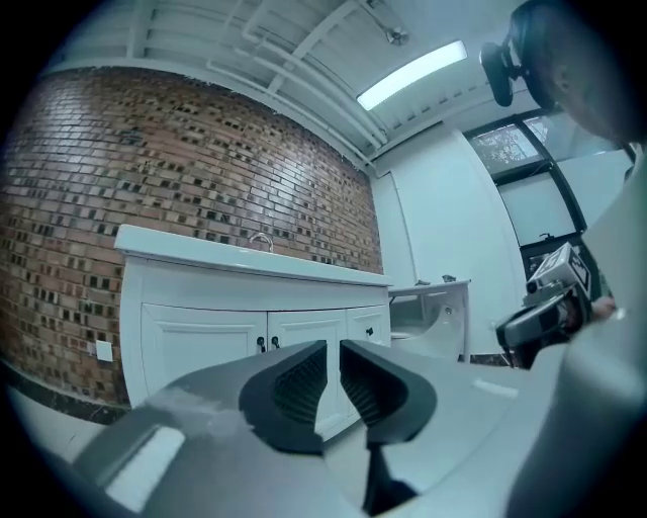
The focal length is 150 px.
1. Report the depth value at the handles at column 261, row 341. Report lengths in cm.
33.2 cm
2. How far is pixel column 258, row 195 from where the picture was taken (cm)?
89.4 cm
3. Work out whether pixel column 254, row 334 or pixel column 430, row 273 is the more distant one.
pixel column 430, row 273
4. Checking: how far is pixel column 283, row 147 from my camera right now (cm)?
111.1 cm
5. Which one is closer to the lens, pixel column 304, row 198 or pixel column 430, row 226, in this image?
pixel column 304, row 198
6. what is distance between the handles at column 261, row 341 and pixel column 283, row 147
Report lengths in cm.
142.7 cm
